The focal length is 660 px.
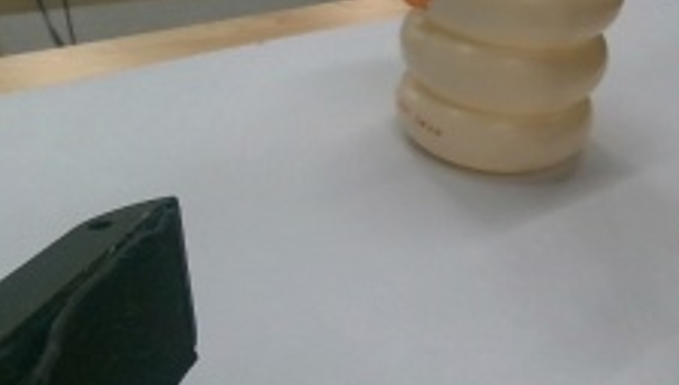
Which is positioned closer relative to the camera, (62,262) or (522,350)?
(62,262)

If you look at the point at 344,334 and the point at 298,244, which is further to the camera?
the point at 298,244

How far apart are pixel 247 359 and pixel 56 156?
161 millimetres

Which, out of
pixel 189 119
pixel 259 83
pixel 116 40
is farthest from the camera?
pixel 116 40

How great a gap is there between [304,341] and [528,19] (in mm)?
158

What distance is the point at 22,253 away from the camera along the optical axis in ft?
0.89

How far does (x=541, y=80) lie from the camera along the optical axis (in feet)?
0.93

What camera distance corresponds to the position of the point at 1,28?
1.46 m

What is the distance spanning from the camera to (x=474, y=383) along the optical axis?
21.3cm

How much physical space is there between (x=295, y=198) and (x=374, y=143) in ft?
0.20

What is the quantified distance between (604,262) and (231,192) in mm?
166

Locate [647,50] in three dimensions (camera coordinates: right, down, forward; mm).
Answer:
(229, -107, 464)

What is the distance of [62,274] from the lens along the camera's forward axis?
7.4 centimetres

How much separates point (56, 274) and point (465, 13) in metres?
0.24

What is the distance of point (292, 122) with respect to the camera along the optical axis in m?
0.36

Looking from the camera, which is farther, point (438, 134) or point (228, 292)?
point (438, 134)

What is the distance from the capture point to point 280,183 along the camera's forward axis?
0.31 metres

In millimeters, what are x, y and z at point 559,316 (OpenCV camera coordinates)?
(83, 47, 238)

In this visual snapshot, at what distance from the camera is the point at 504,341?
9.00 inches

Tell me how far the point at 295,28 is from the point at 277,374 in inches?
14.18

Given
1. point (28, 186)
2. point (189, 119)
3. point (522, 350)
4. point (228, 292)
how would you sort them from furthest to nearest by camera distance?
point (189, 119), point (28, 186), point (228, 292), point (522, 350)

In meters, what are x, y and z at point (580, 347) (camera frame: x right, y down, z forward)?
(0.086, 0.056, 0.225)

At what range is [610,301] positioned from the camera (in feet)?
0.80
